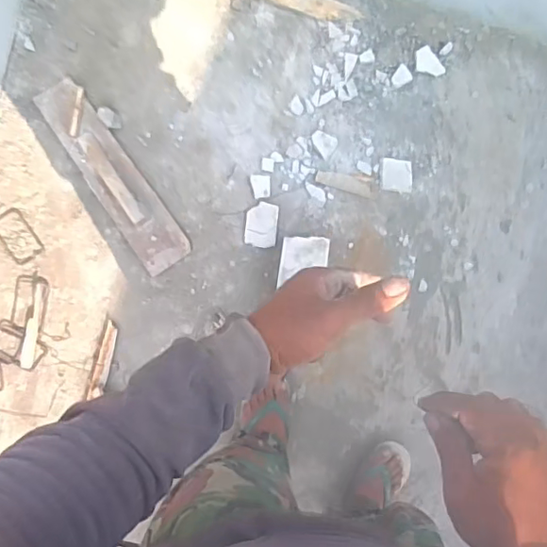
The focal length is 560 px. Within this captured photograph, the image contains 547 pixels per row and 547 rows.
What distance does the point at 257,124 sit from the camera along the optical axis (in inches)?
56.06

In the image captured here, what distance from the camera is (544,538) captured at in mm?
374

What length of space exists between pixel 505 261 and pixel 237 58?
2.742 ft

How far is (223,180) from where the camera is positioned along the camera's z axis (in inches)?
55.76

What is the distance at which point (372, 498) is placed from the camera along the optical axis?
4.119 feet

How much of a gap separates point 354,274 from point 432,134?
1.033 metres

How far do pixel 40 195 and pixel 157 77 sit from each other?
40.3cm

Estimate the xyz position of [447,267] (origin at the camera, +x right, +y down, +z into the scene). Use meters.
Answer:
(0.439, -0.015, 1.386)

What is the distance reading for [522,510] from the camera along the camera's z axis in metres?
0.378

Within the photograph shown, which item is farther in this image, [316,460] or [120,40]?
[120,40]

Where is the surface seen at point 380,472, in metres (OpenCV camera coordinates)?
(0.253, 0.472, 1.273)

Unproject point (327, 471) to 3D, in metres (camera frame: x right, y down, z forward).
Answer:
(0.132, 0.480, 1.315)

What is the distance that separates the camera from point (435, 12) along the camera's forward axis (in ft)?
4.612

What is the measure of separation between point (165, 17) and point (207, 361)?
1.250 metres

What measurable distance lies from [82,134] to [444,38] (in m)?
0.917

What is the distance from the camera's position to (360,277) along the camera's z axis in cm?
50.4

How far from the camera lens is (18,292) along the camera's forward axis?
138.5 centimetres

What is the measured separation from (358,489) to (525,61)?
1136 millimetres

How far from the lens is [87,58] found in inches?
57.45
